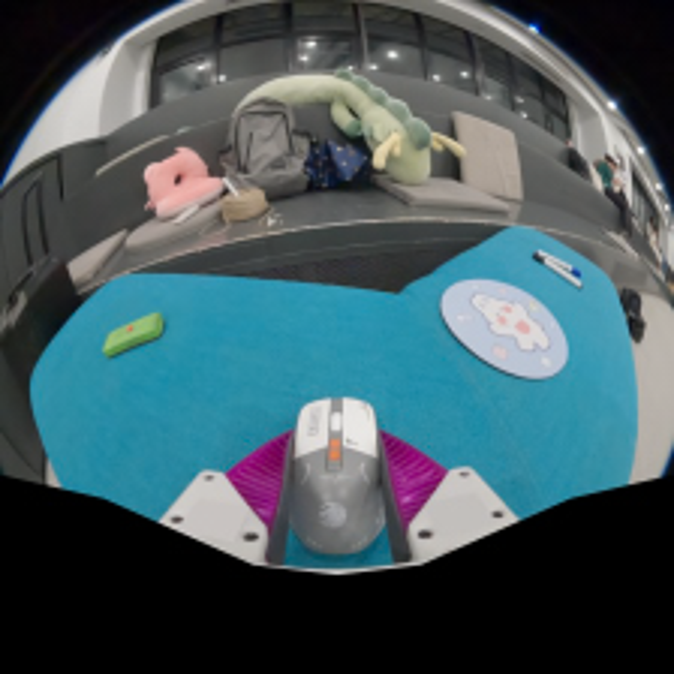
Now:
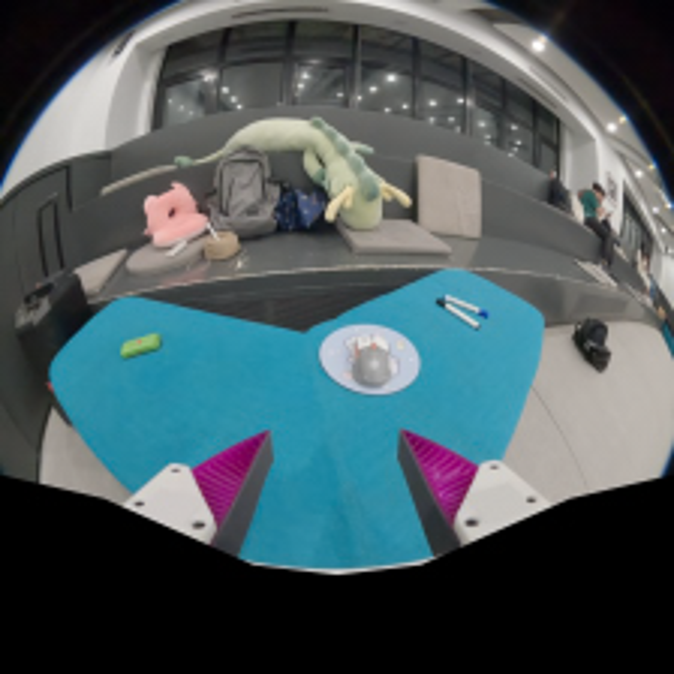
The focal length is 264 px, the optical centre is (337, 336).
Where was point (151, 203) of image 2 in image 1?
[153, 170]
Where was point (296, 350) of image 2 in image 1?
[402, 318]
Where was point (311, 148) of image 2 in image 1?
[340, 99]
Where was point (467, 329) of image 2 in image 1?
[572, 289]
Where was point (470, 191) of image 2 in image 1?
[508, 151]
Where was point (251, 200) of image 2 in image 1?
[275, 153]
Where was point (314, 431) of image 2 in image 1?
[489, 458]
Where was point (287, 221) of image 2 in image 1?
[320, 176]
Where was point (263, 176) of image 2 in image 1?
[287, 127]
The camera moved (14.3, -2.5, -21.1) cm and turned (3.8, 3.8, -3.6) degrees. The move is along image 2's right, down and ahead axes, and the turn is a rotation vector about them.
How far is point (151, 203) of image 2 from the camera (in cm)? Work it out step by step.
In image 1: (153, 170)
Lens distortion: too large to triangulate
Depth ≈ 85.9 cm
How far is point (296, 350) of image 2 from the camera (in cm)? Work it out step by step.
In image 1: (402, 318)
Lens distortion: small
With the camera's turn undone = (402, 318) rotated by (-3.8, -3.8, 3.6) degrees = (384, 339)
Shift in x = 384 - 296 = 88 px
Pixels from centre = 384 - 337 = 47 px
Depth = (focal length × move right - pixels from centre × move ahead) / shift = (264 × 14.3 - 47 × (-21.1)) / 88 = (3775.2 - (-991.7)) / 88 = 4766.9 / 88 = 54.2 cm
